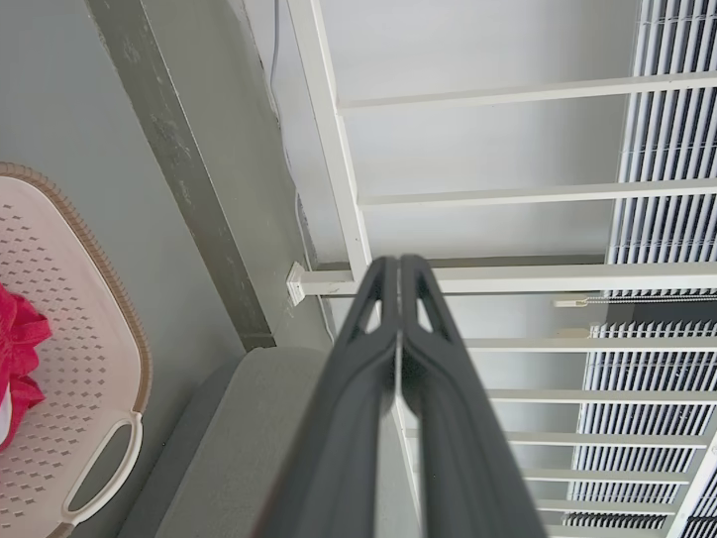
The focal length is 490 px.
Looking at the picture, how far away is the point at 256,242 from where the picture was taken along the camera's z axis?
0.895 m

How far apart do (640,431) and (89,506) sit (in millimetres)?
1265

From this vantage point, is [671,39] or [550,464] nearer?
[671,39]

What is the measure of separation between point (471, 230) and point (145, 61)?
74.3 centimetres

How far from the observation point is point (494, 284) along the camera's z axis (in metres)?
0.968

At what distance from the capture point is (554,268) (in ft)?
3.127

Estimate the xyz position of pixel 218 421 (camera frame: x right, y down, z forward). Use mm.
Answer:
(-191, 209, 679)

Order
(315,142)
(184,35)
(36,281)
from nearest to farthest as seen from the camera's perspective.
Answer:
(36,281), (184,35), (315,142)

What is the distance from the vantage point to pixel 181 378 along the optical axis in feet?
2.579

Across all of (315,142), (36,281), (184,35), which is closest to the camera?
(36,281)

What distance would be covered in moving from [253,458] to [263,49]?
73.1 centimetres

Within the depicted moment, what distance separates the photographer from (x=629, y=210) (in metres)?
0.873

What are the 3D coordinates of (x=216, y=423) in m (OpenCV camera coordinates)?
(-0.193, 0.211, 0.677)

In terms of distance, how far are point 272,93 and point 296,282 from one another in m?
0.395

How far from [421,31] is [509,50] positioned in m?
0.173

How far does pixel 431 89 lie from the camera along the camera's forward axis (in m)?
0.968

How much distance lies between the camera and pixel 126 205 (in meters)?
0.675

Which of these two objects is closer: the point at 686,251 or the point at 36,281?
the point at 36,281

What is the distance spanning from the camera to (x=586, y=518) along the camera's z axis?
4.776ft

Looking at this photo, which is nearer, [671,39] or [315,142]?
[671,39]

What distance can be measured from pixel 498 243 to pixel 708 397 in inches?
23.30

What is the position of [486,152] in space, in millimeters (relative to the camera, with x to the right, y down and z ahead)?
(275, -252, 1017)

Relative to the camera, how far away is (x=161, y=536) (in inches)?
22.22
